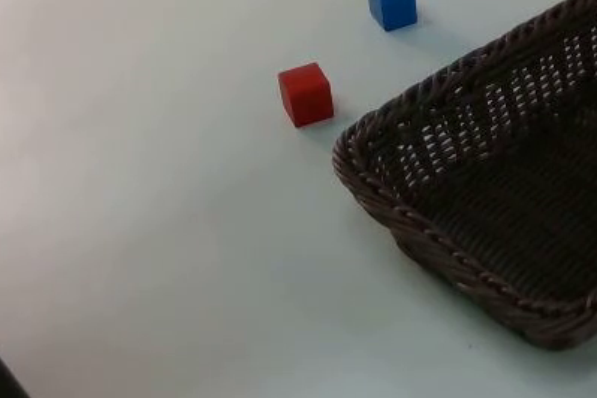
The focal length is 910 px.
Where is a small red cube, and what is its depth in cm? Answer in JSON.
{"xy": [305, 89], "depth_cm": 61.8}
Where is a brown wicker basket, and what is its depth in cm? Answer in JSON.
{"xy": [496, 169], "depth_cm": 57.6}
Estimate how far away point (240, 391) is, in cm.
48.4
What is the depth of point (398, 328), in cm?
50.7
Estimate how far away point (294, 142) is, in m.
0.623
